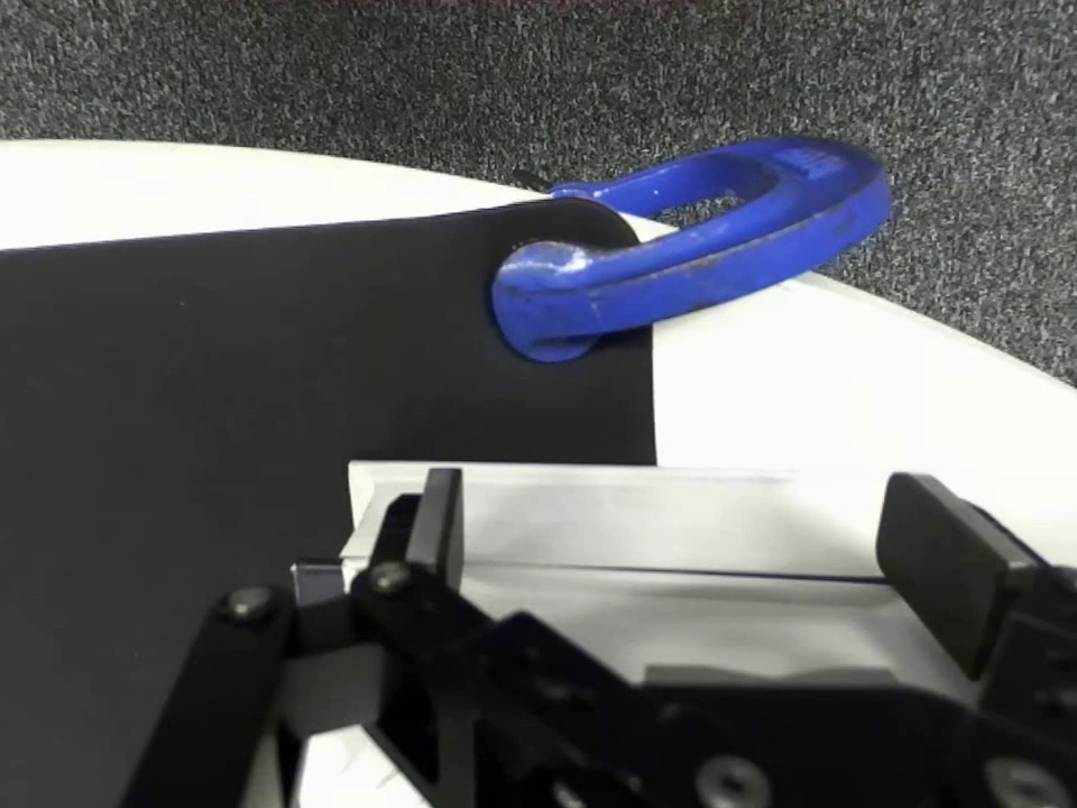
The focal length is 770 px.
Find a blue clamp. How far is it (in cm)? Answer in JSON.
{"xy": [571, 293], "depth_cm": 16.6}
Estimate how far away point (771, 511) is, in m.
0.190
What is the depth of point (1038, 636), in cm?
9.6
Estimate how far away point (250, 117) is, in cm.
87.8
